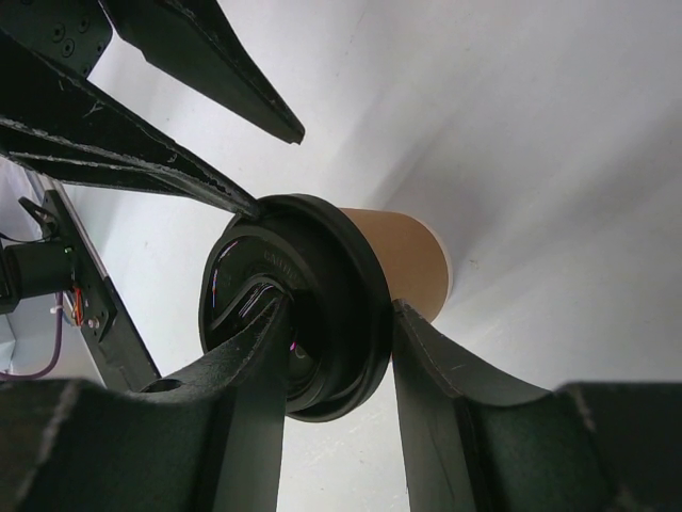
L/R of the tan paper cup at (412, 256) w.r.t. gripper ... Right
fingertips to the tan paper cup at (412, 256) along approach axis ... 3 cm
